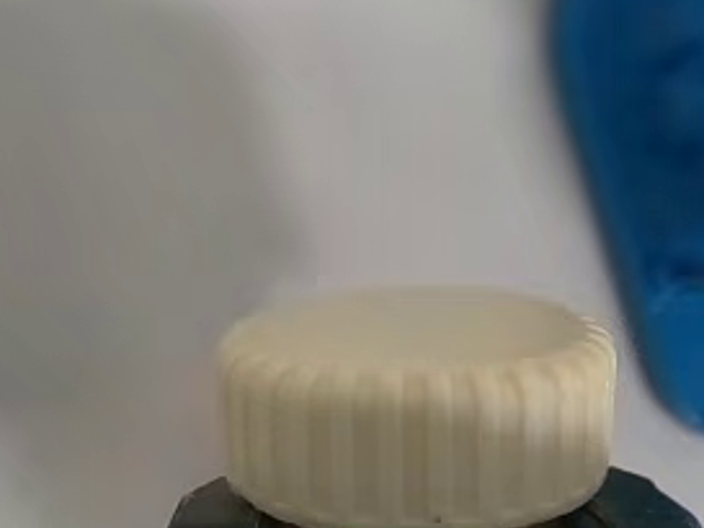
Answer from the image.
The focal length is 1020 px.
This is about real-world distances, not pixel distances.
### Find the distance between point (457, 45) and point (372, 503).
roughly 3.2 in

### Give the depth of point (457, 45) relative to the camera.
Its depth is about 5.4 in.

### Along the viewing direction, how far away is point (238, 276)?
4.9 in, roughly.

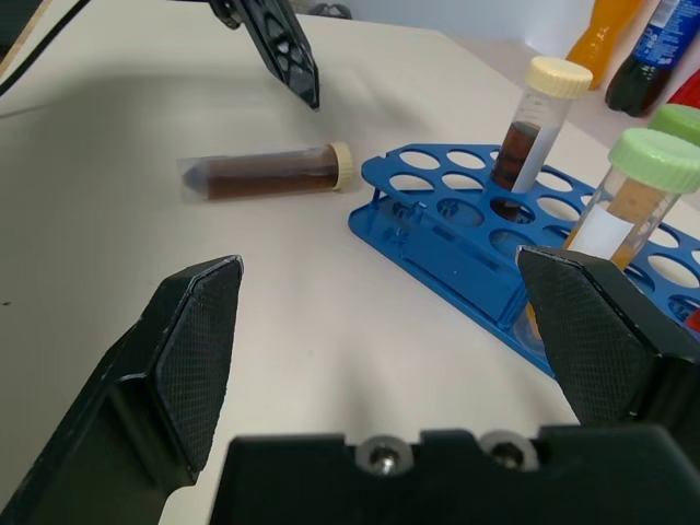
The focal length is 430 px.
### Find the distance between point (522, 370) and point (352, 112).
roughly 11.9 in

### Give the depth of point (182, 118) relative to the camera.
Its depth is about 13.9 in.

### Along the viewing direction, how far away is point (676, 248)?
10.2 in, roughly.

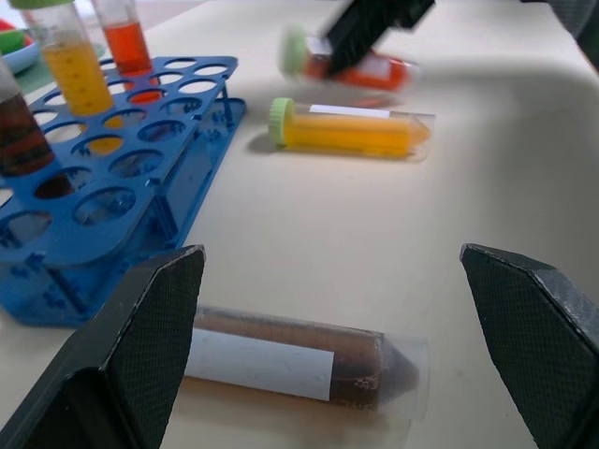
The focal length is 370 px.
### Find the distance between point (355, 82) and point (236, 427).
roughly 11.0 in

### Give the depth of point (355, 82) relative to the camera.
Its depth is about 12.5 in.

### Along the viewing direction, how far away is point (336, 254)?
7.8 in, roughly.

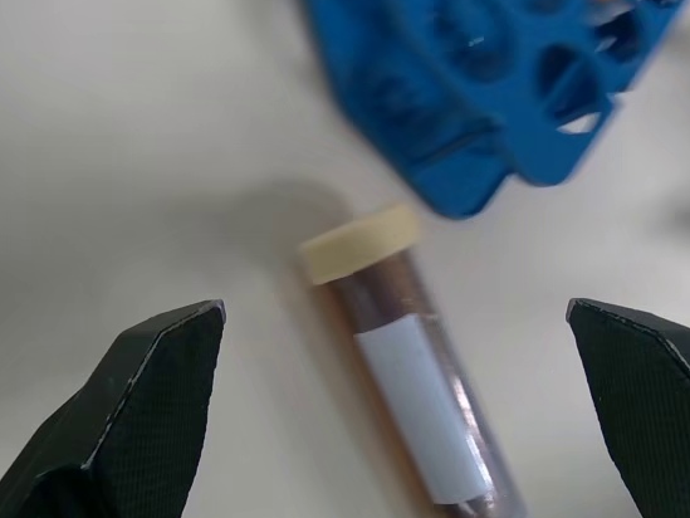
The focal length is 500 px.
### Find the distance between point (587, 79) and point (542, 98).
roughly 0.8 in

### Give the depth of point (258, 277) relative to the camera.
Its depth is about 6.2 in.

### Along the viewing direction, how far away is point (587, 79)?
6.5 in, roughly.

